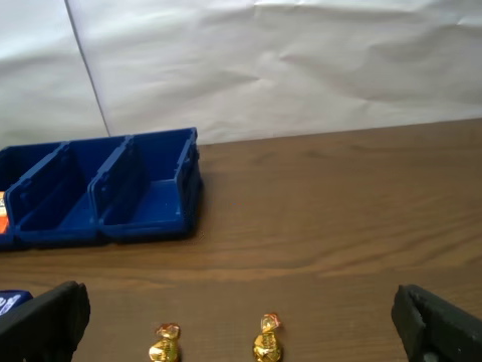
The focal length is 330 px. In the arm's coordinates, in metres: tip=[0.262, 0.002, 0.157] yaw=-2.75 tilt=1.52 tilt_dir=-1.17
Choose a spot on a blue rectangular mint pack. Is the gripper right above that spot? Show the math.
Blue rectangular mint pack: at (6, 300)
Where the gripper would land: below the picture
Offset right in the picture ≈ -0.244 m
Offset up in the picture ≈ 0.131 m
Picture right, in the arm's axes = (cos(yaw), sin(yaw)) = (cos(-2.75), sin(-2.75)) = (-0.924, -0.382)
Picture up, in the arm's axes = (-sin(yaw), cos(yaw)) = (0.382, -0.924)
Move = offset right · picture right + offset up · picture up = -0.244 · (-0.924, -0.382) + 0.131 · (0.382, -0.924) = (0.275, -0.028) m
Goal = tip + move = (0.262, 0.002) + (0.275, -0.028) = (0.537, -0.026) m
Length of the move = √(0.275² + (-0.028)²) = 0.276 m
Lined up (within 0.02 m)? 0.276 ≥ 0.02, so no
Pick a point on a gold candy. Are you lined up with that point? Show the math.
Gold candy: at (267, 348)
Where the gripper would land: below the picture
Offset right in the picture ≈ -0.004 m
Offset up in the picture ≈ 0.080 m
Picture right, in the arm's axes = (cos(yaw), sin(yaw)) = (cos(-2.75), sin(-2.75)) = (-0.924, -0.382)
Picture up, in the arm's axes = (-sin(yaw), cos(yaw)) = (0.382, -0.924)
Move = offset right · picture right + offset up · picture up = -0.004 · (-0.924, -0.382) + 0.080 · (0.382, -0.924) = (0.034, -0.072) m
Goal = tip + move = (0.262, 0.002) + (0.034, -0.072) = (0.296, -0.070) m
Length of the move = √(0.034² + (-0.072)²) = 0.080 m
Lined up (within 0.02 m)? 0.080 ≥ 0.02, so no
